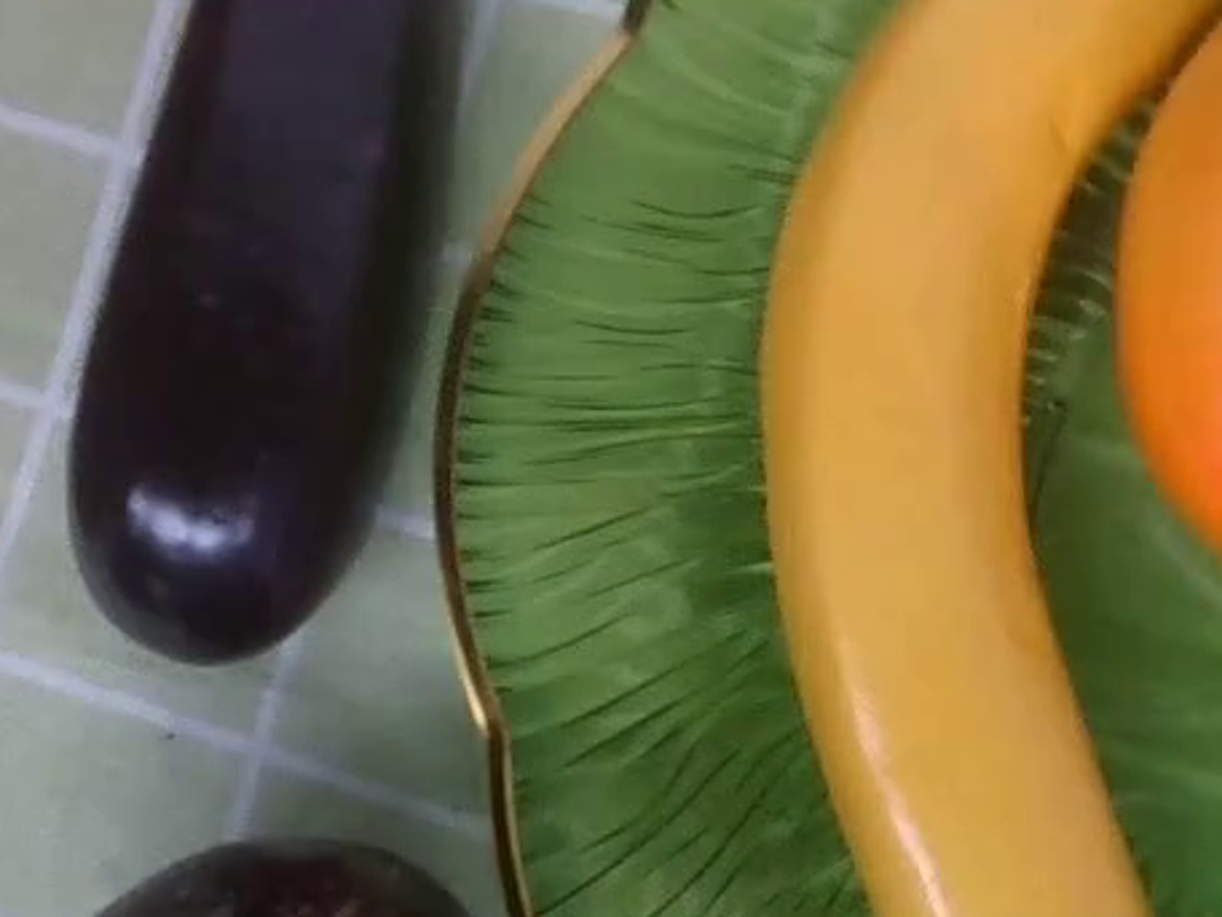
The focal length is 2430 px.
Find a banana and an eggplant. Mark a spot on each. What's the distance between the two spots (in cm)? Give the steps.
Banana: pixel (1054, 14), depth ≈ 30.4 cm
Eggplant: pixel (266, 274), depth ≈ 32.7 cm
Offset in the image plane ≈ 10.5 cm
Depth offset = 32.7 - 30.4 = 2.3 cm
Distance = √(offset in the image plane² + depth offset²) = √(10.5² + 2.3²) = 10.7 cm
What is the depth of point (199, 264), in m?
0.33
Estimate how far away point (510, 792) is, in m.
0.32
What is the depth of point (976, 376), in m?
0.30
